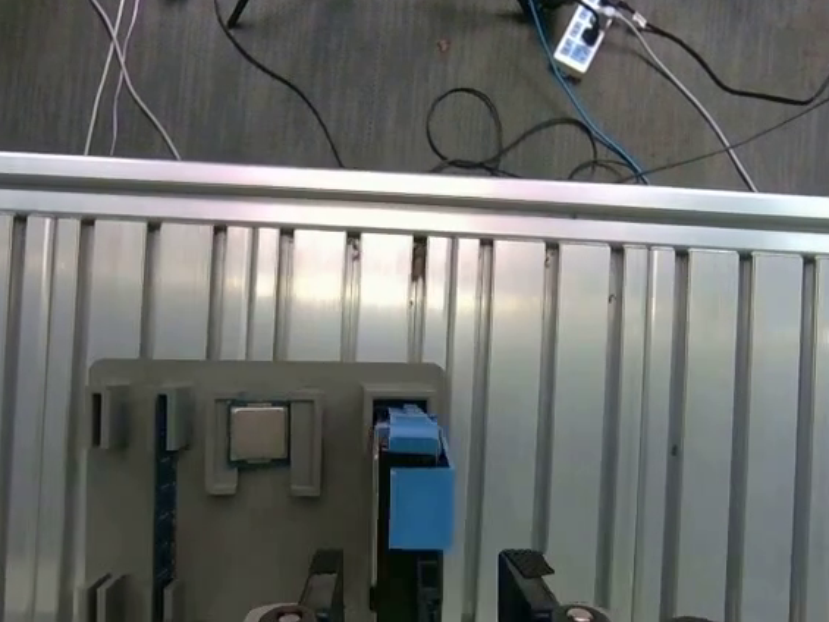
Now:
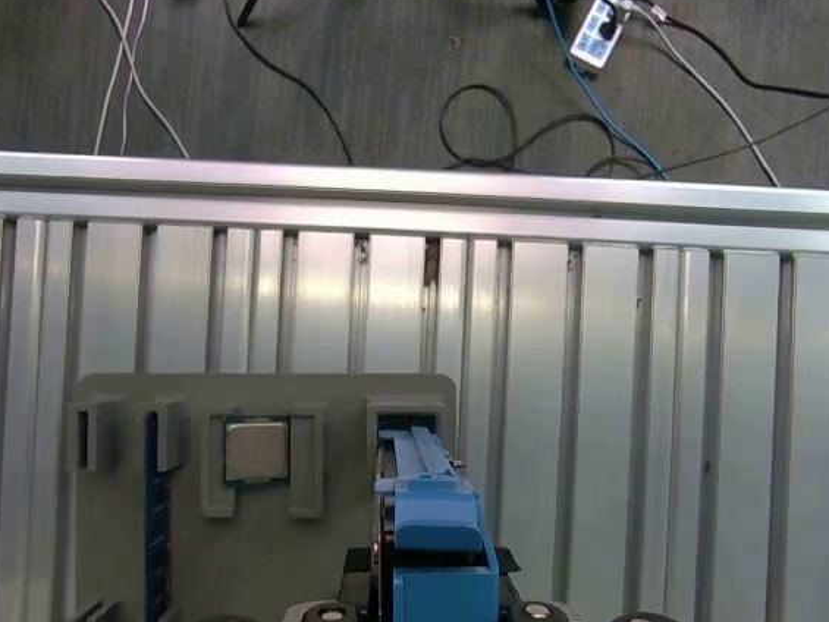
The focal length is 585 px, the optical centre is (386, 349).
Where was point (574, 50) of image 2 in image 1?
[557, 55]
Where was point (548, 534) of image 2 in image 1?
[526, 512]
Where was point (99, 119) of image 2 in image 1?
[89, 118]
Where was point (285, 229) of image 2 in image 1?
[281, 227]
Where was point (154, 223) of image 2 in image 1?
[158, 221]
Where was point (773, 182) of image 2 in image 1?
[748, 185]
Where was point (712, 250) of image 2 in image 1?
[677, 249]
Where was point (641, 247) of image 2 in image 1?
[613, 246]
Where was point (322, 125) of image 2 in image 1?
[311, 126]
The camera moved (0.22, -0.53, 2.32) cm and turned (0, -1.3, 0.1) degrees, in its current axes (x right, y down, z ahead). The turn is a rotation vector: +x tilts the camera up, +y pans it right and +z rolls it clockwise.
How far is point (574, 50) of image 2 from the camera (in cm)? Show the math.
In image 1: (557, 55)
Lens distortion: small
With the camera's turn undone = (557, 55) rotated by (0, 1.3, -0.1) degrees = (571, 53)
Parallax in x = 571 - 574 = -3 px, too small to triangulate
Depth by eye ~ 115.4 cm
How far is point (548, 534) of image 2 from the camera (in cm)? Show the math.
In image 1: (526, 512)
Lens distortion: small
With the camera's turn undone = (526, 512) rotated by (0, 1.3, -0.1) degrees = (540, 513)
Parallax in y = 513 - 534 = -21 px
Pixels from centre = 513 - 349 = 164 px
Depth = (focal length * move down - pixels from centre * move ahead) / parallax = (585 * (-0.53) - 164 * 2.32) / (-21) = (-310.05 - 380.48) / (-21) = -690.53 / (-21) = 32.9 cm
